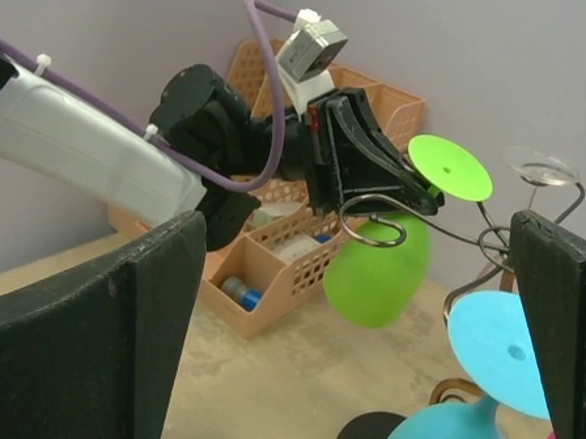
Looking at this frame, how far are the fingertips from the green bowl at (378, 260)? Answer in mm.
293 mm
